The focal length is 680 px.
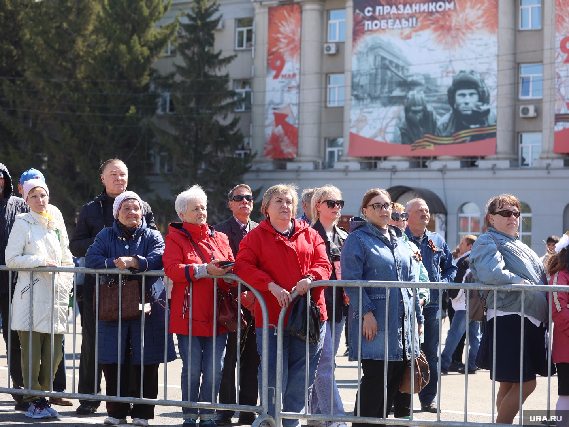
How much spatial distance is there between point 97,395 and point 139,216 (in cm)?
152

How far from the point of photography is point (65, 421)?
5812mm

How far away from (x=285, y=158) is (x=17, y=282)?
100.0ft

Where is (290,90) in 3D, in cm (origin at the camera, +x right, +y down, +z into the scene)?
(30, -651, 3584)

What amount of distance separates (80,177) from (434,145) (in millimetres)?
18862

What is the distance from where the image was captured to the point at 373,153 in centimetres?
3369

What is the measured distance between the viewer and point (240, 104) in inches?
1449

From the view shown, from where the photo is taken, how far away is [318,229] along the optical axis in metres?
6.11

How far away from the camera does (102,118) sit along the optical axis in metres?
37.5

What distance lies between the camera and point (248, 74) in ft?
125

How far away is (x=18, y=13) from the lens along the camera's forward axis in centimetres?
3816

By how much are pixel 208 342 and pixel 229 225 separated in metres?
1.62

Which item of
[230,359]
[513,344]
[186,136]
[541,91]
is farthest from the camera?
[186,136]

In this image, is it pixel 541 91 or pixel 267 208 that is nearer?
pixel 267 208

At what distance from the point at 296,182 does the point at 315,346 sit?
30.7 meters

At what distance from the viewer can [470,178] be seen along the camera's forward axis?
31875 millimetres

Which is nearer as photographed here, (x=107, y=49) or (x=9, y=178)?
(x=9, y=178)

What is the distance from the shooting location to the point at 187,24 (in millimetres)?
36688

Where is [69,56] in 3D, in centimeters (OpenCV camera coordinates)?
(-1207, -881, 3806)

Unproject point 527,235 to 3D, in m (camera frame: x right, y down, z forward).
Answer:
(10.85, 1.00, 30.31)

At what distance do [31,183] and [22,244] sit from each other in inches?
22.5

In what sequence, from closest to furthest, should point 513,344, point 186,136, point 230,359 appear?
1. point 513,344
2. point 230,359
3. point 186,136

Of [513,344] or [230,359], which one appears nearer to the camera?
[513,344]
